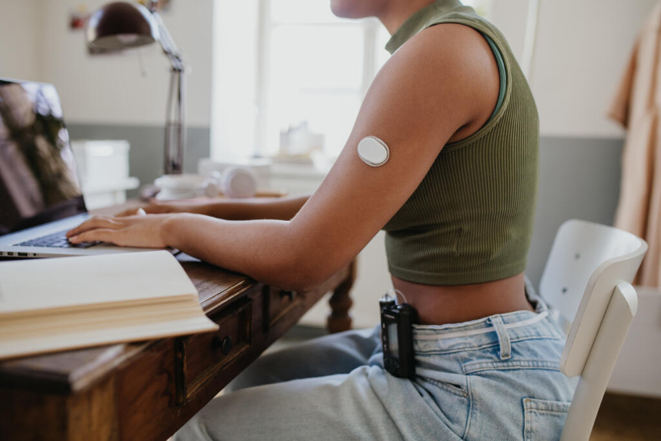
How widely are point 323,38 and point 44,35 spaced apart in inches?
59.5

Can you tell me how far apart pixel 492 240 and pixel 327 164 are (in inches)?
77.0

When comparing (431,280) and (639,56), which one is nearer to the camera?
(431,280)

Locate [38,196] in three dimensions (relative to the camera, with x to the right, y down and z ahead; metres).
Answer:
(-0.56, -0.05, 0.95)

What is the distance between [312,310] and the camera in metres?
2.63

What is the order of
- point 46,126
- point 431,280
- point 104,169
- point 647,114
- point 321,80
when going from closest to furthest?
point 431,280
point 46,126
point 647,114
point 104,169
point 321,80

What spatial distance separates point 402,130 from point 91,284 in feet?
1.23

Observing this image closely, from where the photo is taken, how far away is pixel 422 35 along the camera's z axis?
24.5 inches

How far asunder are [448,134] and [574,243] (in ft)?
1.63

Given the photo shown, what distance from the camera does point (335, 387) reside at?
0.71m

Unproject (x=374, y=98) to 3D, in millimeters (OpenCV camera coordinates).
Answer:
(55, -152, 618)

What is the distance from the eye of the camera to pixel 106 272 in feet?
1.74

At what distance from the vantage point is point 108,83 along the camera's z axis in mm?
2639

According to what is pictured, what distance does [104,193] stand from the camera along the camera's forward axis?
232 centimetres

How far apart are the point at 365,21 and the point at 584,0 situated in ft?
3.28

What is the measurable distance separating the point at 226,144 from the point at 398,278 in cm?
207

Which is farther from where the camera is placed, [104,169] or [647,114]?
[104,169]

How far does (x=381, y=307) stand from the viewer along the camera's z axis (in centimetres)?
78

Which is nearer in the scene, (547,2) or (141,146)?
(547,2)

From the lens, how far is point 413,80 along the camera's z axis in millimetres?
594

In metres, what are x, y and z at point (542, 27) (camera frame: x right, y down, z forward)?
(0.93, -0.85, 2.18)

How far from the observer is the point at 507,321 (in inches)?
27.3

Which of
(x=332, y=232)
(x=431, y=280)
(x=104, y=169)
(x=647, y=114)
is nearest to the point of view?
(x=332, y=232)
